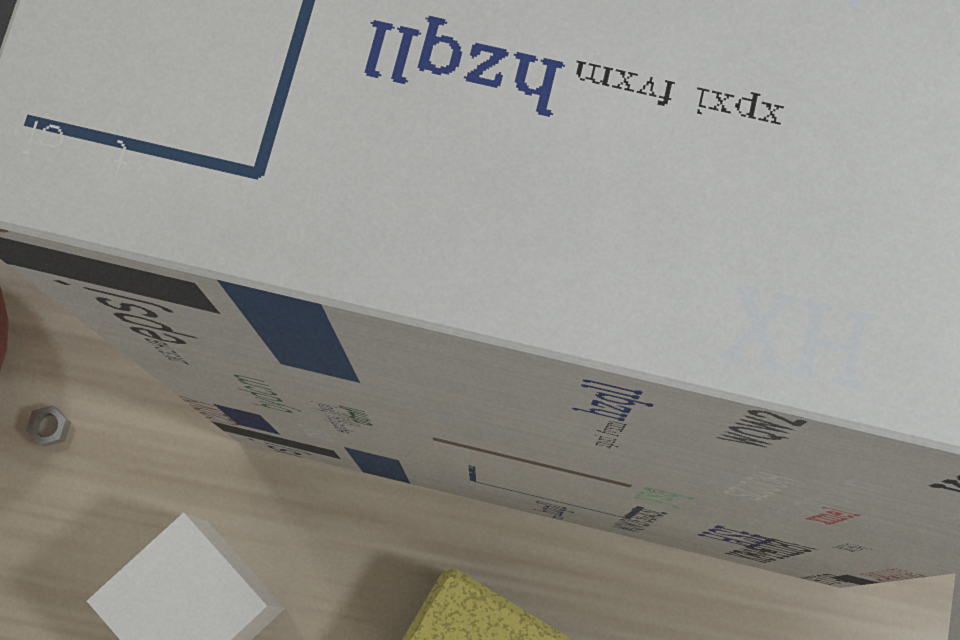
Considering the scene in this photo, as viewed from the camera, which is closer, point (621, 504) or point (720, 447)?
point (720, 447)

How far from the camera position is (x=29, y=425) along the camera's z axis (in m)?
0.37

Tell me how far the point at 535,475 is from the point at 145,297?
114 mm

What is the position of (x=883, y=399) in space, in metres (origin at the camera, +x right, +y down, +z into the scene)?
(0.048, 0.009, 0.163)

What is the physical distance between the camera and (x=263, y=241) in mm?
168

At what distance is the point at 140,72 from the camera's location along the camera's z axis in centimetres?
17.3

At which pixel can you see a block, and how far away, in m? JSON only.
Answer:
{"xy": [186, 590], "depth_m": 0.332}

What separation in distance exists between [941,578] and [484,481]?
0.438 feet

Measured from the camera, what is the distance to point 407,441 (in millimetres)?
279

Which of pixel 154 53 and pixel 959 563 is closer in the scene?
pixel 154 53

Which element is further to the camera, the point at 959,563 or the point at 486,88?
the point at 959,563

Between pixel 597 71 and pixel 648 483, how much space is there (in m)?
0.10

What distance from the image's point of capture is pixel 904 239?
0.17 m

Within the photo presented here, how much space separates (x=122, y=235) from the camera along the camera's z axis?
16.8cm

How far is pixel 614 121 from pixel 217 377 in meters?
0.11

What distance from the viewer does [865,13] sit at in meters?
0.17

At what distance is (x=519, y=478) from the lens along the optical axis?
29.5 cm

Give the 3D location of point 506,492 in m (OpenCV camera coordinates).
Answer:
(0.006, 0.042, 0.329)
